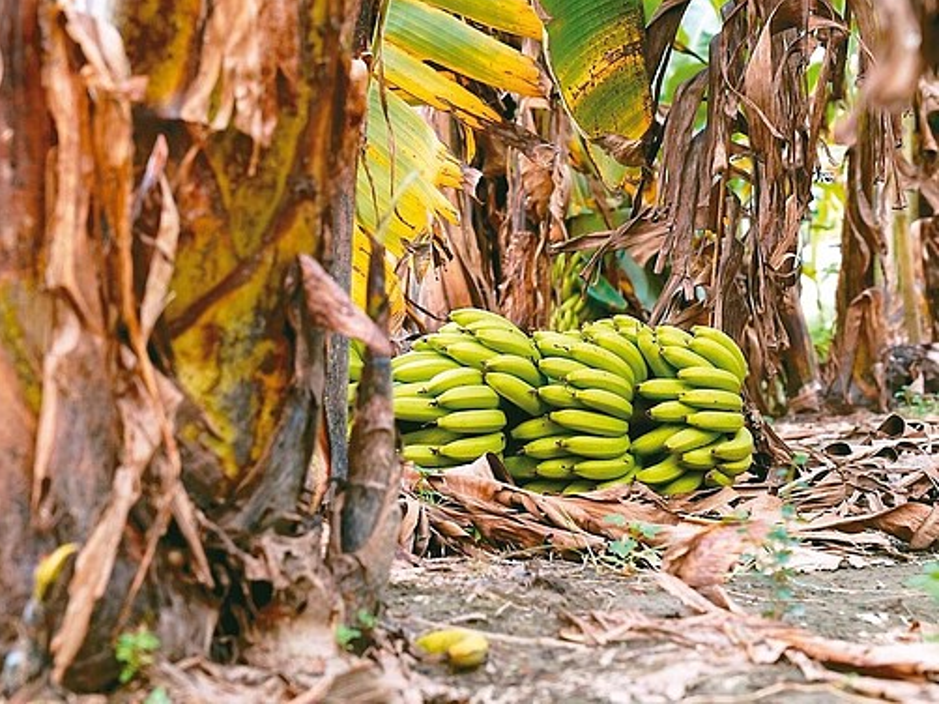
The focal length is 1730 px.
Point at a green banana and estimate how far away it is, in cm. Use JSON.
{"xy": [590, 422], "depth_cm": 367.6}
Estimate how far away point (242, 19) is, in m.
2.367
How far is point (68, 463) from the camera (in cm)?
230.7
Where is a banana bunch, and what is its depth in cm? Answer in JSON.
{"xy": [693, 410], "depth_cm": 380.4}
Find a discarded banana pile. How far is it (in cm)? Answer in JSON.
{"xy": [577, 403], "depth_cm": 370.6}
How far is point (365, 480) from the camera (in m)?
2.500
